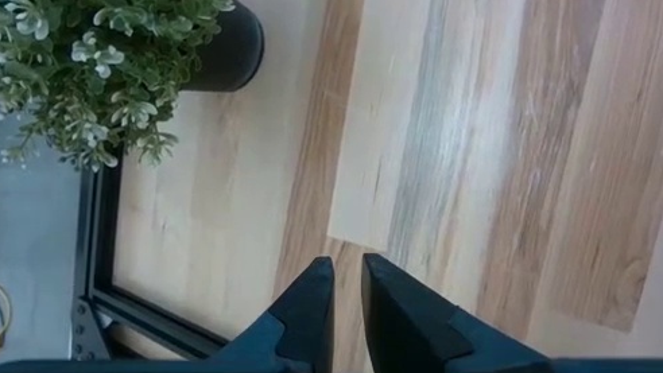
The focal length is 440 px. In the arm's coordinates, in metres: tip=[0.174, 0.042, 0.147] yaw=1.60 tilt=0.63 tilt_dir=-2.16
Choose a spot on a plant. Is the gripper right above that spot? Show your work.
Plant: pixel (54, 34)
Where the gripper would land: (469, 231)
Gap right in the picture: about -0.123 m
Gap up in the picture: about 0.085 m
Picture right, in the arm's axes = (cos(yaw), sin(yaw)) = (cos(1.60), sin(1.60)) = (-0.029, 1.000)
Picture up, in the arm's axes = (-sin(yaw), cos(yaw)) = (-1.000, -0.029)
Move = gap right * picture right + gap up * picture up = -0.123 * (-0.029, 1.000) + 0.085 * (-1.000, -0.029) = (-0.081, -0.125) m
New position = tip + move = (0.174, 0.042) + (-0.081, -0.125) = (0.093, -0.083) m
Length of the move = sqrt((-0.081)^2 + (-0.125)^2) = 0.149 m
Lined up (within 0.02 m)? 0.149 >= 0.02, so no
